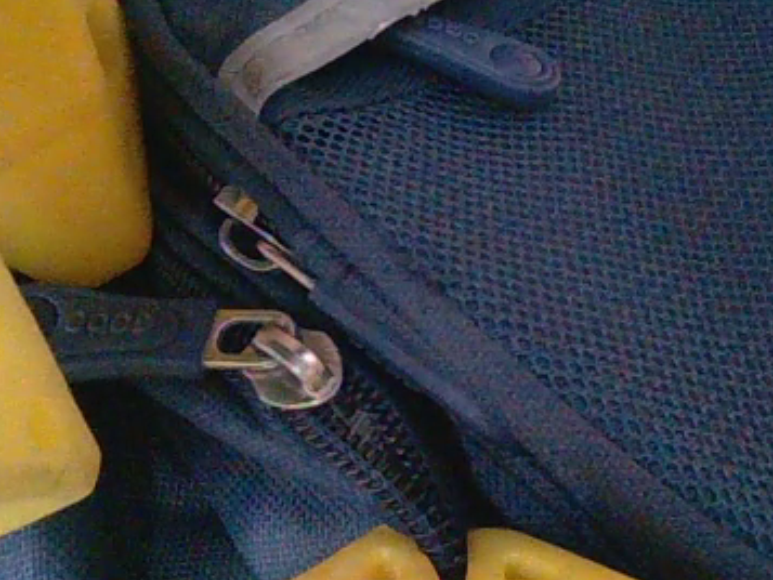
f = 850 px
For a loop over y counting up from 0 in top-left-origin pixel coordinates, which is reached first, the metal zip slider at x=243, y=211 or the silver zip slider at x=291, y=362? the metal zip slider
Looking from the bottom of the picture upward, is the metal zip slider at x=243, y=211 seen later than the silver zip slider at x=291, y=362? yes
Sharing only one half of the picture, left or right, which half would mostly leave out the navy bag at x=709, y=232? left
